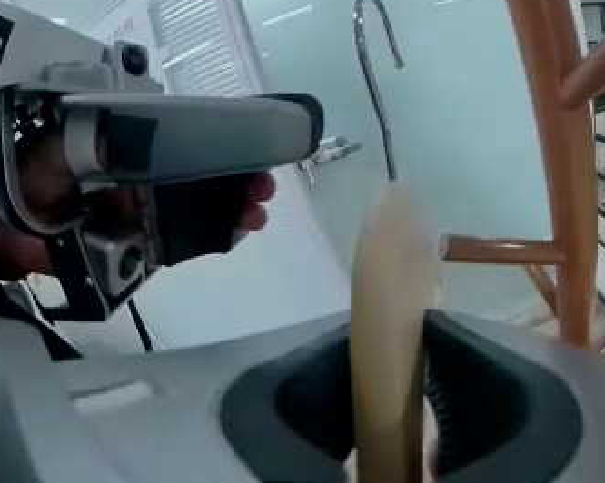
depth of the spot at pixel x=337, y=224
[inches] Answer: 40.5 in
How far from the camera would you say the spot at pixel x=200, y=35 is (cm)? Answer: 76.7 cm
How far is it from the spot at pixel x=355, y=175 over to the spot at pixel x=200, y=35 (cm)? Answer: 69.6 cm
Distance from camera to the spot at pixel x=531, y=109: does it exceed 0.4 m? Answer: yes
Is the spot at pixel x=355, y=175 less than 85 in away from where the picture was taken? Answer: yes
